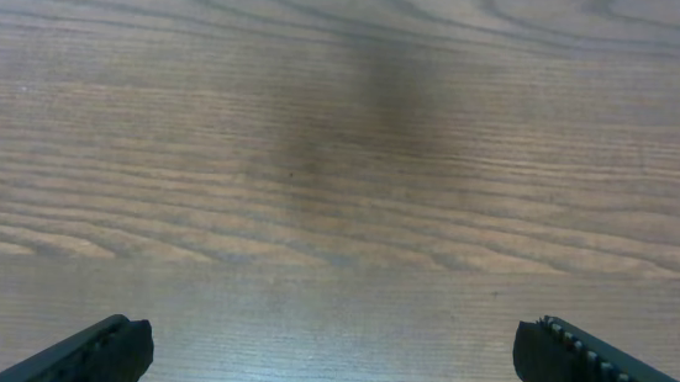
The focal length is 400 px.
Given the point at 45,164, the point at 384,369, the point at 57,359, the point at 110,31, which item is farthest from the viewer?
the point at 110,31

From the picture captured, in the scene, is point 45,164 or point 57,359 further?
point 45,164

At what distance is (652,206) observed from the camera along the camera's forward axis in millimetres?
328

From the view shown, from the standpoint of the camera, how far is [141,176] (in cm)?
31.3

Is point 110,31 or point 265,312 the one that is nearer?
point 265,312

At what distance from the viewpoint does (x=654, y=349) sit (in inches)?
11.80

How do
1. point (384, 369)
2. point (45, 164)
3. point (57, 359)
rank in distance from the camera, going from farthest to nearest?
point (45, 164) > point (384, 369) > point (57, 359)

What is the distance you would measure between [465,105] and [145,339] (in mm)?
312

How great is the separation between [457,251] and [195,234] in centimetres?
20.2

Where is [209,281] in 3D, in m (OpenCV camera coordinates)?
(-0.098, 0.068, 0.296)

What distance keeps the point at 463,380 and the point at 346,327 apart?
3.66 inches

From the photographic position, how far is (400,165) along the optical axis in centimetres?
32.6

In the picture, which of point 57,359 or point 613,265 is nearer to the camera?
point 57,359

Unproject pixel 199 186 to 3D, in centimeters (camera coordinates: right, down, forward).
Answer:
(-11.1, -0.3, 31.4)

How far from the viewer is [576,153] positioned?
33.7cm

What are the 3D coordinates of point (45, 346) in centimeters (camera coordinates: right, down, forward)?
(-21.2, 11.2, 28.0)

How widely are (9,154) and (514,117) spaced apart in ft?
1.354

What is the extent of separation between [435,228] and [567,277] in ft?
0.358

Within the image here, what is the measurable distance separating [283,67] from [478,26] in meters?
0.179

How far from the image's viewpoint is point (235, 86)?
0.336 metres

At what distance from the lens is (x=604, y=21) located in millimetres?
371

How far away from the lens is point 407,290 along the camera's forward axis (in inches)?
11.89

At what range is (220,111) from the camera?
1.083ft
